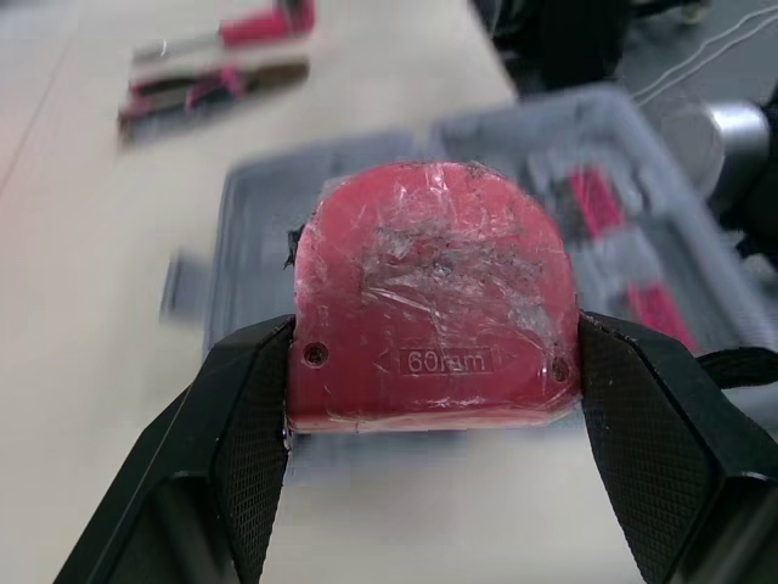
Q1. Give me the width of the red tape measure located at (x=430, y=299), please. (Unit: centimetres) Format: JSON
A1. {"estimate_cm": 6}

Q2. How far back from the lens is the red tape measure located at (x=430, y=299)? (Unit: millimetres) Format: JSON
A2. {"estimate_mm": 94}

